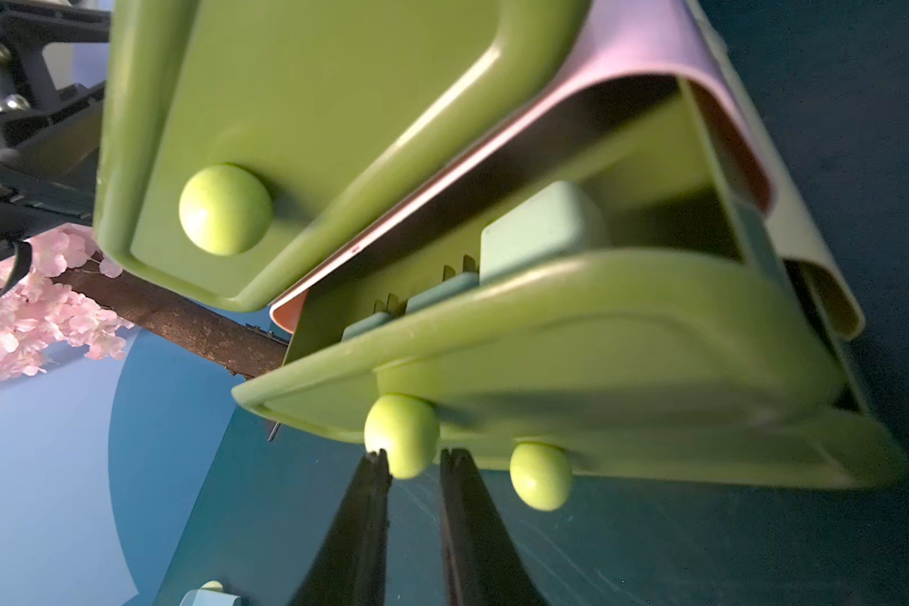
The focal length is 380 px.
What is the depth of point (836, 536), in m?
0.114
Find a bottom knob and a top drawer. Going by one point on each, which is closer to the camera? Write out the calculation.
Bottom knob: at (541, 475), depth ≈ 13.9 cm
Top drawer: at (326, 112), depth ≈ 8.2 cm
Comparison: 8.2 < 13.9
Answer: top drawer
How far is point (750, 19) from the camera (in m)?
0.219
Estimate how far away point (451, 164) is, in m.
0.089
